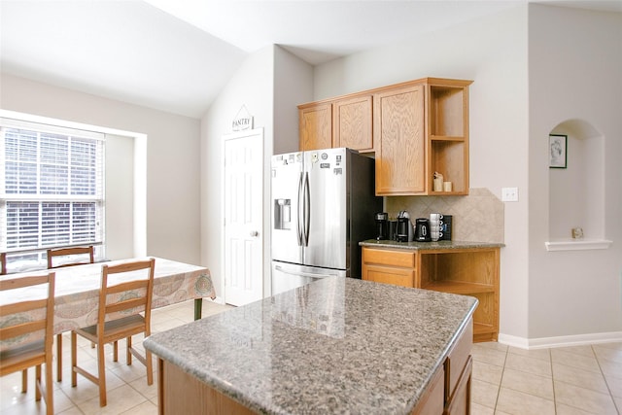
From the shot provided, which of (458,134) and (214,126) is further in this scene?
(214,126)

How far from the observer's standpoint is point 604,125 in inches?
112

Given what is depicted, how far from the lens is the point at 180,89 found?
388 cm

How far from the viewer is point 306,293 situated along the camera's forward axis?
1370mm

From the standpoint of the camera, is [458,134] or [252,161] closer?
[458,134]

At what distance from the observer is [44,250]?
337 cm

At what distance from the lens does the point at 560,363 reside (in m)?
2.50

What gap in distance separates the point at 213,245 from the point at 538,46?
4.16 m

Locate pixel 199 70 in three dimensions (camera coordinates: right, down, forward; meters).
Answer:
(-1.33, -1.64, 3.76)

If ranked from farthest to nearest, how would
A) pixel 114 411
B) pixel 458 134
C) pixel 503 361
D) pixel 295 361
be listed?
pixel 458 134 > pixel 503 361 > pixel 114 411 > pixel 295 361

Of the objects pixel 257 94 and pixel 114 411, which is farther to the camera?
pixel 257 94

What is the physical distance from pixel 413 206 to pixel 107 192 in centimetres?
364

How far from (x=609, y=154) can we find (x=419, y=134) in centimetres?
173

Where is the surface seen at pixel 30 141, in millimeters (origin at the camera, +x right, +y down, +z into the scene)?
(-2942, -693, 3293)

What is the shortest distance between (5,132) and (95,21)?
1.47 metres

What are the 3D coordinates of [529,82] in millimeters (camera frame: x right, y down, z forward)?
(1911, -1098, 2748)

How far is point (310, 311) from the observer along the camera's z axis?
1130mm

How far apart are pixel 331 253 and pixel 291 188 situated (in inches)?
31.1

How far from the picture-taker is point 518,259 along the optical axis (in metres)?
2.81

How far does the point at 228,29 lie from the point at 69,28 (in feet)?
4.63

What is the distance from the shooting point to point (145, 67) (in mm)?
3430

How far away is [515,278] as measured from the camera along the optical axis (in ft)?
9.29

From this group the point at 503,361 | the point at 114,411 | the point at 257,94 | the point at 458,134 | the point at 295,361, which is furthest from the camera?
the point at 257,94
